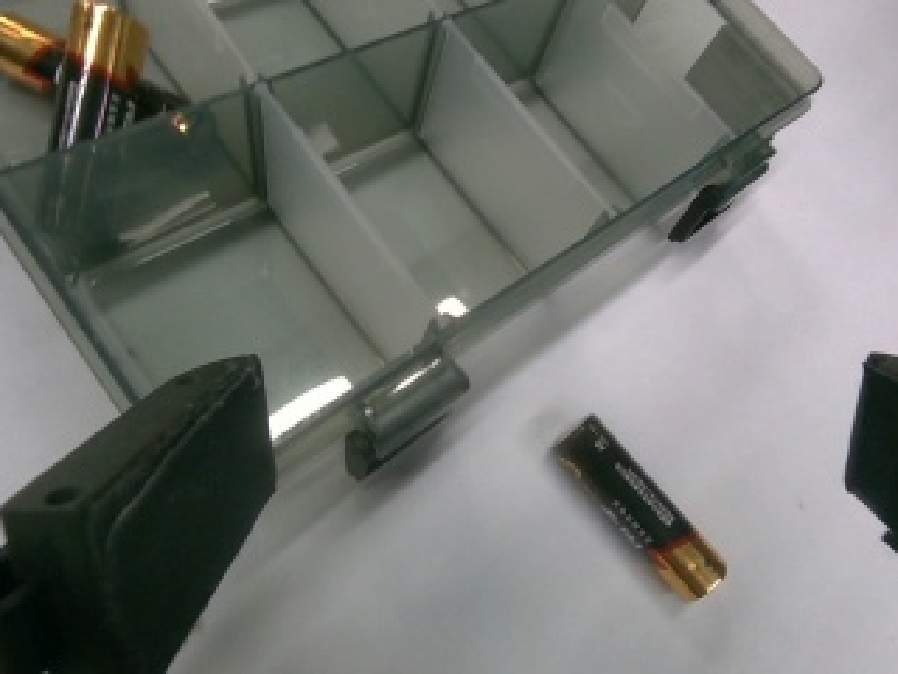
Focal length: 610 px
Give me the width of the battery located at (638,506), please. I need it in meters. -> 0.013 m
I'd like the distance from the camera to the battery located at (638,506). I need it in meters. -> 0.144 m
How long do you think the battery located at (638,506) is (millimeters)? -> 50 mm
